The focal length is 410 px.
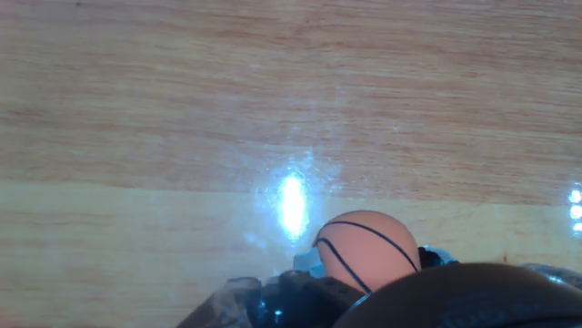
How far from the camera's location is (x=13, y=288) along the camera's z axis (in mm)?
236

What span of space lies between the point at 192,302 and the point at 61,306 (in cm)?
7.4

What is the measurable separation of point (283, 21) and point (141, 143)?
12.1cm

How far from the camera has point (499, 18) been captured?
0.27 meters

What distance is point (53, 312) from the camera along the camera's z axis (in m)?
0.23

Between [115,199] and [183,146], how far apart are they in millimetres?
51

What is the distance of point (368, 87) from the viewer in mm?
263

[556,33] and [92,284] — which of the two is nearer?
[92,284]

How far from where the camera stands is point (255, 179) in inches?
9.85

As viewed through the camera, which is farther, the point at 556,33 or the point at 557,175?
the point at 556,33

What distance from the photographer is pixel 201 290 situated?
236 mm

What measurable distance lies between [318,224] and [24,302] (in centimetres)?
17.4

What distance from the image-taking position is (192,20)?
27.3 centimetres

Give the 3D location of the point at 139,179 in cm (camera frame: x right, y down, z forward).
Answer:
(-9.5, 0.8, 25.0)

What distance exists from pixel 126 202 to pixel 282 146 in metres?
0.10

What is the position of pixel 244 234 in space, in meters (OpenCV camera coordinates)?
(-0.031, 0.040, 0.243)

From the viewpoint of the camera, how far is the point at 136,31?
0.27 meters

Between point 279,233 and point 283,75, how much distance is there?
3.97 inches

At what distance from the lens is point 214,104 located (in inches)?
10.25

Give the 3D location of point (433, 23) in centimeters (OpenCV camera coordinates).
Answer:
(9.0, -9.5, 27.3)

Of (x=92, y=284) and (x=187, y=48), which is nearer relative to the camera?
(x=92, y=284)
